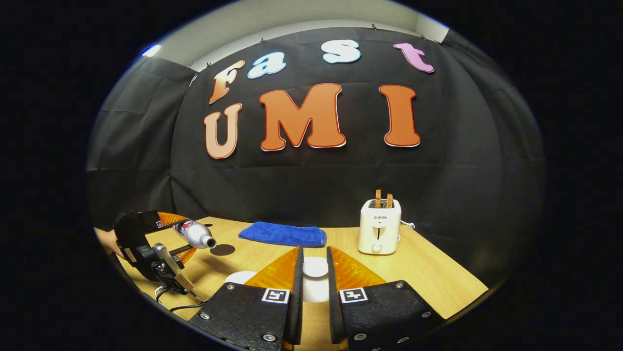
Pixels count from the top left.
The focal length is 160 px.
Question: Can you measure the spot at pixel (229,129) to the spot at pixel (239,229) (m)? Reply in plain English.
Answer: Straight-line distance, the spot at pixel (229,129) to the spot at pixel (239,229): 0.606 meters.

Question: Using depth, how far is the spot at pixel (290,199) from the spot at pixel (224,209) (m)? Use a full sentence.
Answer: Measured point to point, the spot at pixel (290,199) and the spot at pixel (224,209) are 0.452 meters apart.

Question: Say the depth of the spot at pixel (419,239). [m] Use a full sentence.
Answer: The spot at pixel (419,239) has a depth from the camera of 0.435 meters.

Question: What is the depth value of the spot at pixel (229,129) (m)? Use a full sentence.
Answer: From where the picture was taken, the spot at pixel (229,129) is about 0.736 meters away.

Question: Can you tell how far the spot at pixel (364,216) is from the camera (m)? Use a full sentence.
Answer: The spot at pixel (364,216) has a depth from the camera of 0.433 meters.

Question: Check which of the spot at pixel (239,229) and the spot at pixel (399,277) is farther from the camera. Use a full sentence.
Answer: Between the spot at pixel (239,229) and the spot at pixel (399,277), the greater distance from the camera belongs to the spot at pixel (239,229).

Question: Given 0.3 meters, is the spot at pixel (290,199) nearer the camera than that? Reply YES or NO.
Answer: NO

